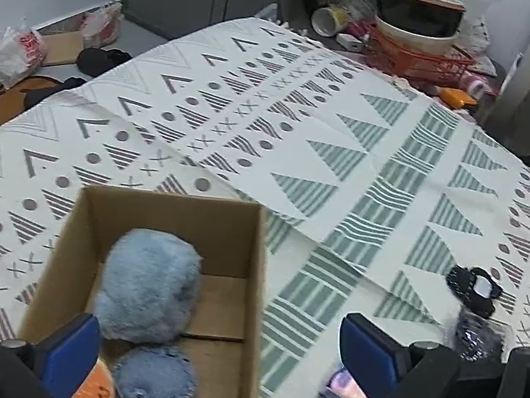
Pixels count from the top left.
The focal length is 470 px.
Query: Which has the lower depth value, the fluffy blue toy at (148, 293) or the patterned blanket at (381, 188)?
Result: the fluffy blue toy
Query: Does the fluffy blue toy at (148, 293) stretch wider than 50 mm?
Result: yes
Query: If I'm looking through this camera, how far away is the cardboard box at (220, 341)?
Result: 377 mm
